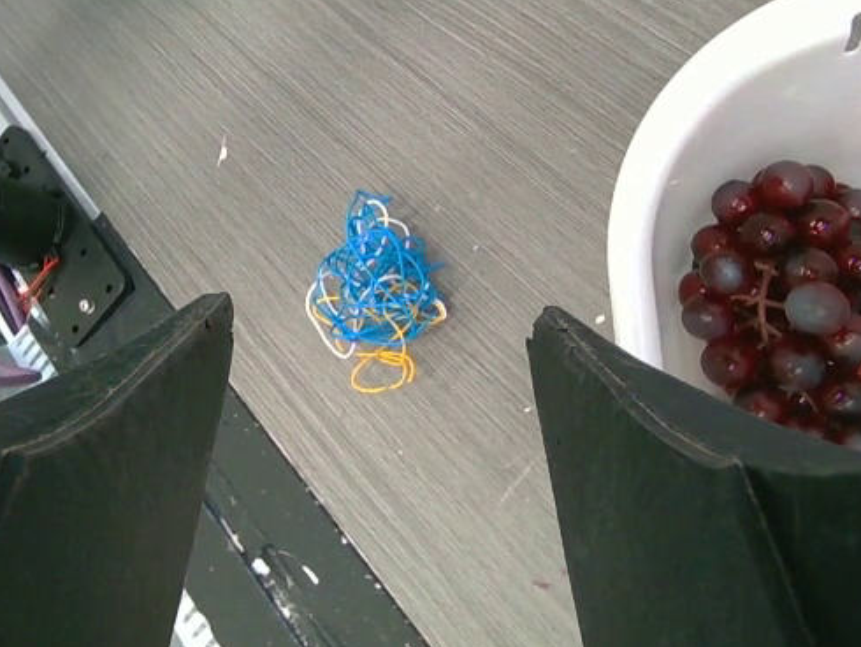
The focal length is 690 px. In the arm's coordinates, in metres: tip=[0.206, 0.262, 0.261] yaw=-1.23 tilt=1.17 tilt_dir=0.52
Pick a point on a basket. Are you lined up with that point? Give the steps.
Basket: pixel (832, 76)
Spot straight below the gripper: (563, 376)
Error right in the picture ~ 0.119 m
Error up in the picture ~ 0.096 m
Picture right, in the arm's axes = (cos(yaw), sin(yaw)) = (cos(-1.23), sin(-1.23)) = (0.334, -0.942)
Picture up, in the arm's axes = (-sin(yaw), cos(yaw)) = (0.942, 0.334)
Move = error right * picture right + error up * picture up = 0.119 * (0.334, -0.942) + 0.096 * (0.942, 0.334) = (0.130, -0.080) m
Goal = tip + move = (0.206, 0.262) + (0.130, -0.080) = (0.336, 0.182) m
Distance to move = sqrt(0.130**2 + (-0.080)**2) = 0.153 m
Lined up (within 0.02 m)? 0.153 >= 0.02, so no
